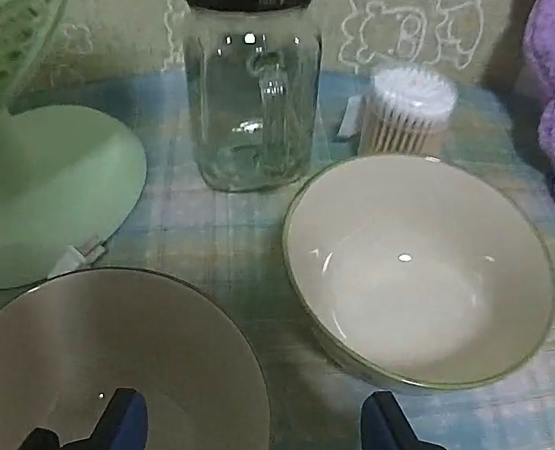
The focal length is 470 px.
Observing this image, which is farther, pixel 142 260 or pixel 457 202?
pixel 142 260

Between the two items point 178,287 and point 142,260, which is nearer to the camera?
point 178,287

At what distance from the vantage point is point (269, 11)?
0.720 ft

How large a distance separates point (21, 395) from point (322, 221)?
0.153 metres

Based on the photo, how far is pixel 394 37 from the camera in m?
0.377

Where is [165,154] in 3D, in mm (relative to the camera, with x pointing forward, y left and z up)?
(338, 81, 53)

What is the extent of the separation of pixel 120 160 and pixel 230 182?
7.9cm

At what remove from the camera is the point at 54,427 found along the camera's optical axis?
0.171m

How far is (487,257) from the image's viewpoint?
8.83 inches

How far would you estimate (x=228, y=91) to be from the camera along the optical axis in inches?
9.66

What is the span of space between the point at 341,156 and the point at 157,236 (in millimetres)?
144

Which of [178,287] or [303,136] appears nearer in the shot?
[178,287]

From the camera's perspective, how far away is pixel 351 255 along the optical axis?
0.761 ft

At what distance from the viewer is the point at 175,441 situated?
0.173 meters

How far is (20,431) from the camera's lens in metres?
0.159

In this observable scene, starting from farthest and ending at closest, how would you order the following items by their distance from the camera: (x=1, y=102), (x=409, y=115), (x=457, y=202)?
(x=409, y=115), (x=457, y=202), (x=1, y=102)

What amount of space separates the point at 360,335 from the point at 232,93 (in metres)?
0.141

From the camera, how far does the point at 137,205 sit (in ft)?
0.996

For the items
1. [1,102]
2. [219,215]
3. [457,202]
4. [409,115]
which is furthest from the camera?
[219,215]

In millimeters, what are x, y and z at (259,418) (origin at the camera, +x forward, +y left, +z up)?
(147, 6, -64)

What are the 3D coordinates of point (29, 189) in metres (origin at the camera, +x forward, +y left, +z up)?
(0.280, 0.161, 0.027)

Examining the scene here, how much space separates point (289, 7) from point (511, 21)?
0.257m

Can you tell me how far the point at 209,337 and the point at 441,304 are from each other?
12.8cm
